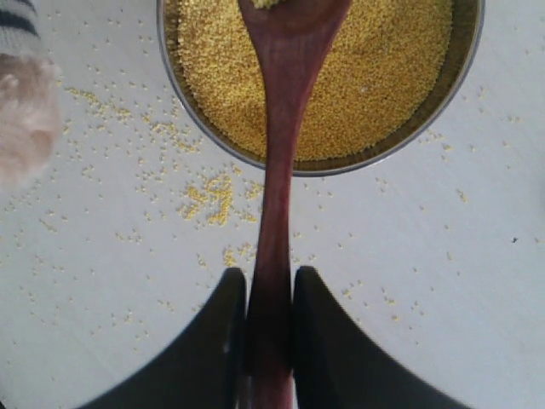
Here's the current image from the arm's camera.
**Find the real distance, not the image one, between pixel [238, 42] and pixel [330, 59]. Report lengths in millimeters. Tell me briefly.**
Measured in 3D, the distance from pixel [238, 42] to pixel [330, 59] is 46mm.

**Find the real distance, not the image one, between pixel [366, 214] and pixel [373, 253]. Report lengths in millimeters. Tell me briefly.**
Measured in 3D, the distance from pixel [366, 214] to pixel [373, 253] is 24mm.

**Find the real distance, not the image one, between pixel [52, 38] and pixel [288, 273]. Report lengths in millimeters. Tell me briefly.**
Measured in 3D, the distance from pixel [52, 38] to pixel [288, 273] is 245mm.

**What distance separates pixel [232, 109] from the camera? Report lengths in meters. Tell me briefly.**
Pixel [232, 109] is at a depth of 0.205m.

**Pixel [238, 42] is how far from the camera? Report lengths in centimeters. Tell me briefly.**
From the viewpoint of this photo, pixel [238, 42] is 20.6cm away.

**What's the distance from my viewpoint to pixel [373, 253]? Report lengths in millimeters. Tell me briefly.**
From where the picture was taken, pixel [373, 253] is about 253mm away.

